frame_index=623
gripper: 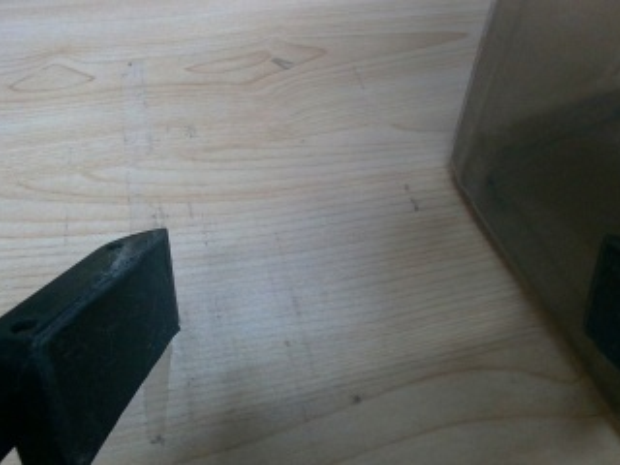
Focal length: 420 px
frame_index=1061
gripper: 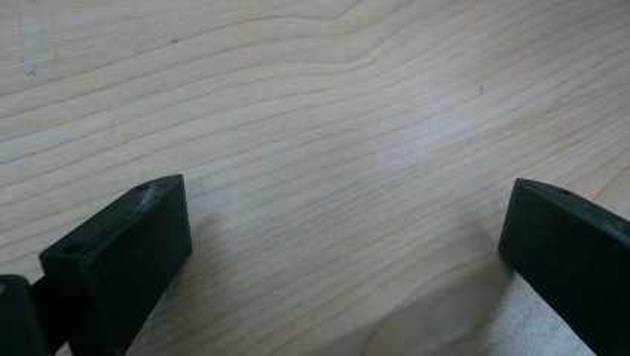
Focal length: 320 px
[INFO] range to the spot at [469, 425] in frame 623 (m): 0.117
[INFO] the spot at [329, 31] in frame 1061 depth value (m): 0.135
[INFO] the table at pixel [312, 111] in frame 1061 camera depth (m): 0.118
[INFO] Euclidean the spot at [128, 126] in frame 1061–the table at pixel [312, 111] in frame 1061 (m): 0.066
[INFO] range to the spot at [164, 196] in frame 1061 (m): 0.076
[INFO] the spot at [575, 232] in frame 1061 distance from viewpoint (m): 0.062
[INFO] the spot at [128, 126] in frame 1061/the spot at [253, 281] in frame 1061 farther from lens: spot at [128, 126] in frame 1061
